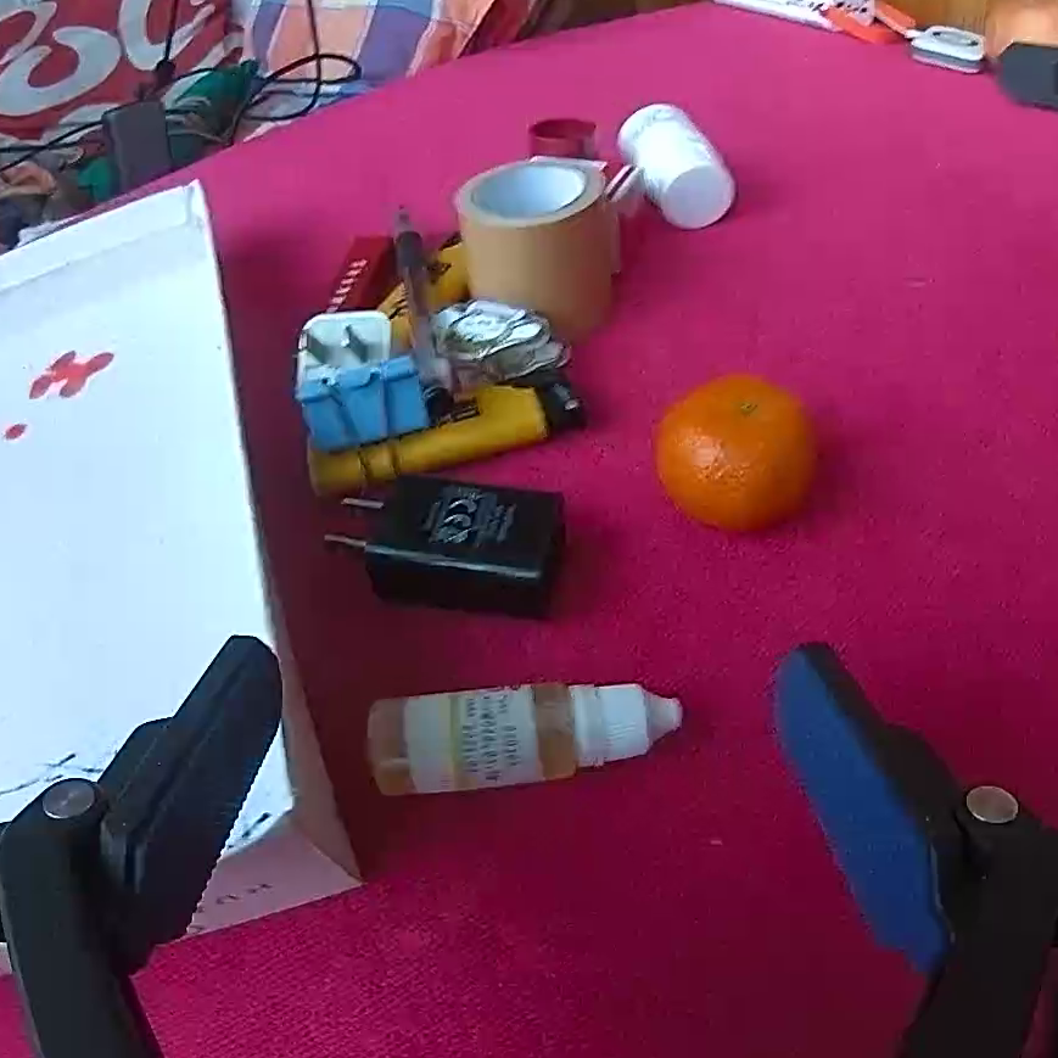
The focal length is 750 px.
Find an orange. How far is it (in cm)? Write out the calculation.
Location: (735, 451)
Edge pixels: (653, 452), (817, 452)
Apparent span = 817 - 653 = 164 px
Actual span ≈ 4.1 cm
Distance = focal length * actual span / apparent span = 750 * 4.1 / 164 = 18.7 cm
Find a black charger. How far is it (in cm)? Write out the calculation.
Location: (470, 541)
Edge pixels: (366, 533), (560, 559)
Apparent span = sqrt((560 - 366)^2 + (559 - 533)^2) = 196 px
Actual span ≈ 4.6 cm
Distance = focal length * actual span / apparent span = 750 * 4.6 / 196 = 17.6 cm
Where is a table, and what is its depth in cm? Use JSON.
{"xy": [962, 347], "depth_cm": 22.9}
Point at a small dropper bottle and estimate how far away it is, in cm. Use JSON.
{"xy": [509, 734], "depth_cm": 13.8}
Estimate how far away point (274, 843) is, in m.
0.10
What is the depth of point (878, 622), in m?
0.16
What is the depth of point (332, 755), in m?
0.15
